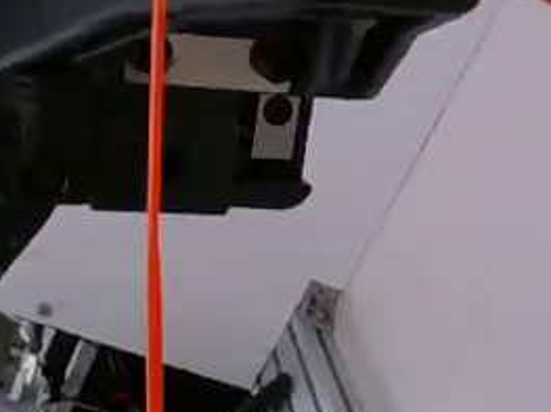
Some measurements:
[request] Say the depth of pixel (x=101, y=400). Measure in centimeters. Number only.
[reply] 189.0
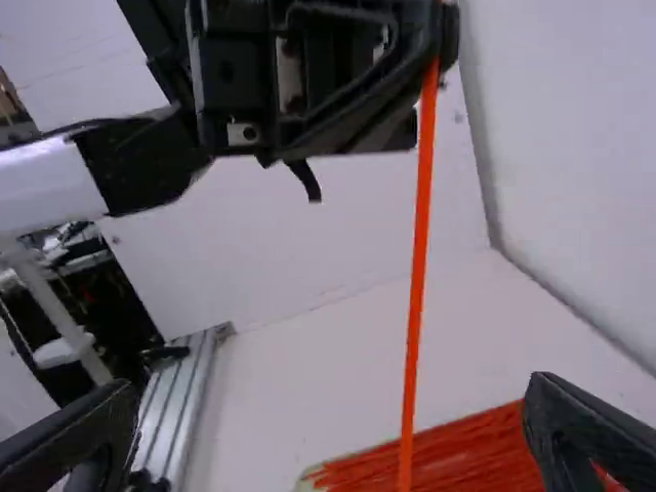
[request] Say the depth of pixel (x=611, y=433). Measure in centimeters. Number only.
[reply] 6.6
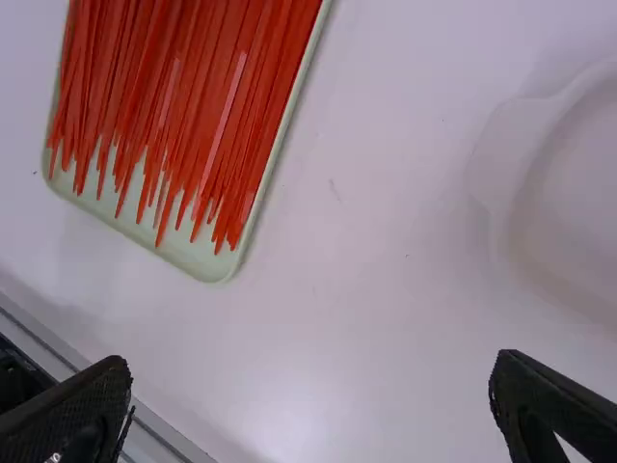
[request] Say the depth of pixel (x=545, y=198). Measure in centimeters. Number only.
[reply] 23.0
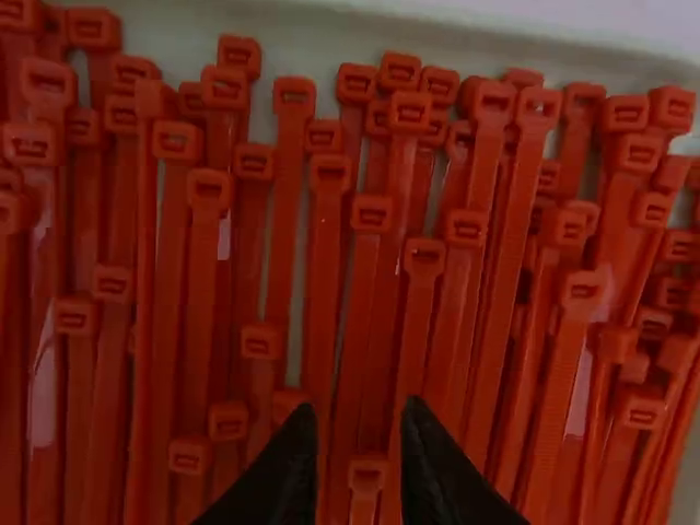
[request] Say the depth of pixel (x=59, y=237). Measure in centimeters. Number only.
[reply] 9.5
